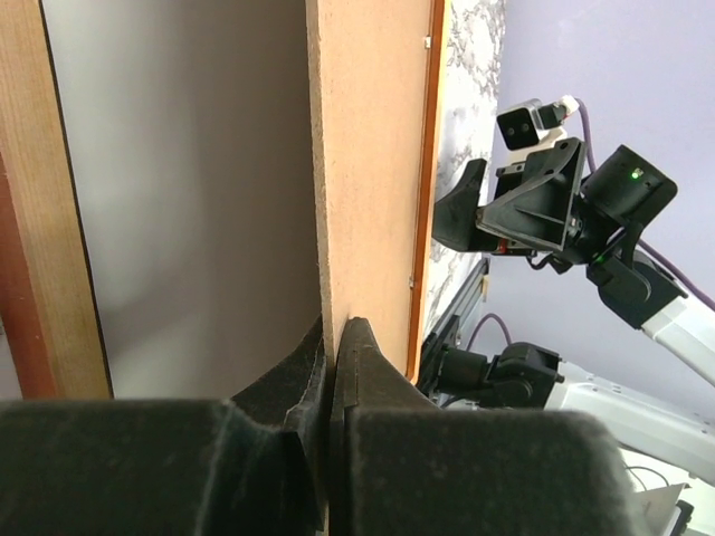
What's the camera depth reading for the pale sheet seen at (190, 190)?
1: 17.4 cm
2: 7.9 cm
1
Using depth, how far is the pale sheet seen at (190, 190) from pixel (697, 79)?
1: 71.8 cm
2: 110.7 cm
1
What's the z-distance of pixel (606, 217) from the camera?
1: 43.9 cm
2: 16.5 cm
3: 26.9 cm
1
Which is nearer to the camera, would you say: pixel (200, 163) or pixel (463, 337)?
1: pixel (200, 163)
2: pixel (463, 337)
1
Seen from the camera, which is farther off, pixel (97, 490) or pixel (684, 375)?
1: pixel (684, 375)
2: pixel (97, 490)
1
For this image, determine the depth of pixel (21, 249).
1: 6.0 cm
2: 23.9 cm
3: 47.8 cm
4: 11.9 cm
4
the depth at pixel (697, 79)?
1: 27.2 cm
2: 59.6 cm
2
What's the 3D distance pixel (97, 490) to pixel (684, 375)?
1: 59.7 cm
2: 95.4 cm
2
